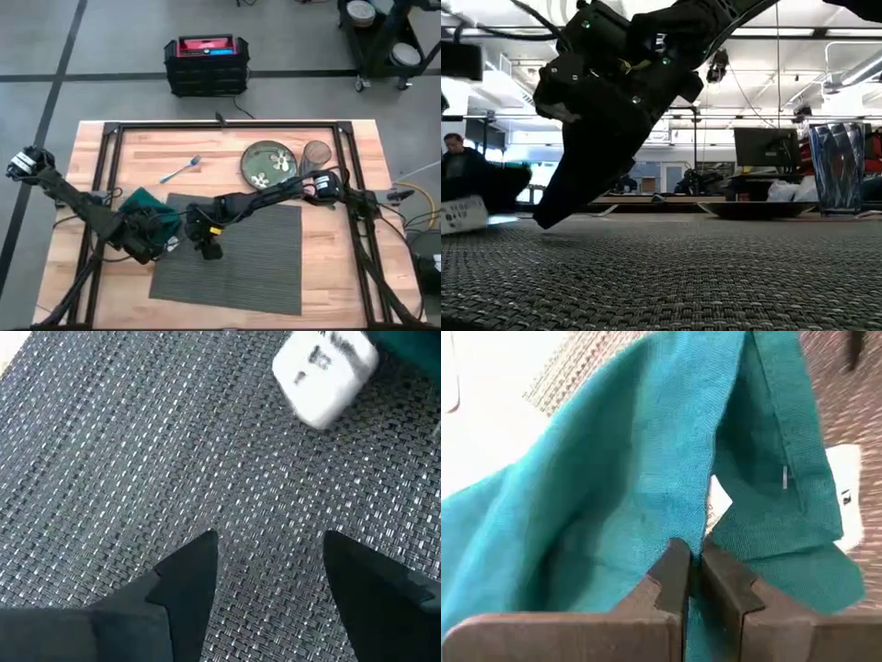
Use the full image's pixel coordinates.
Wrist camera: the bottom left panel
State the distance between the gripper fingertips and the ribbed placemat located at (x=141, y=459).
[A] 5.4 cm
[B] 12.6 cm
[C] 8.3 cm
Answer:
C
